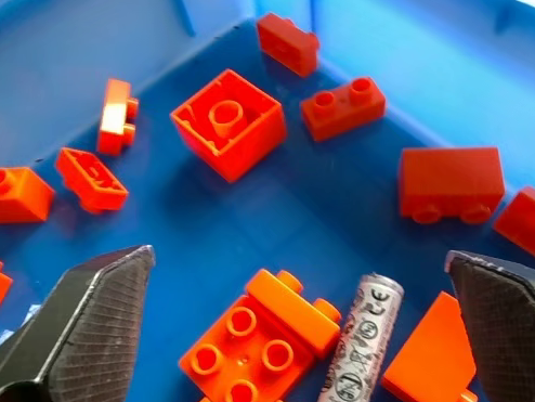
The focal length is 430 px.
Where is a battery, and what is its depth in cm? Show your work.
Pixel: (355, 354)
Edges: (337, 347), (381, 363)
Size in pixels = sqrt((381 - 337)^2 + (363 - 347)^2) = 47 px
Actual size ≈ 1.3 cm
Depth = focal length * actual size / size in pixels = 430 * 1.3 / 47 = 11.9 cm
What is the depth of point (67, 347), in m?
0.061
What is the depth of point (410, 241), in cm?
14.8
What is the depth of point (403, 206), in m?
0.148
